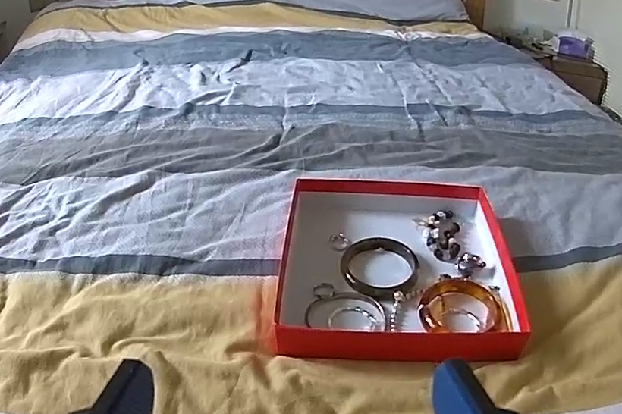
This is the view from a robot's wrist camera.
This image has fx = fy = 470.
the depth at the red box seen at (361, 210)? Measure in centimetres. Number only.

51.4

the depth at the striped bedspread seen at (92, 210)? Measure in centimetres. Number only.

52.8

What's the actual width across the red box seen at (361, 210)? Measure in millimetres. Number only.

222

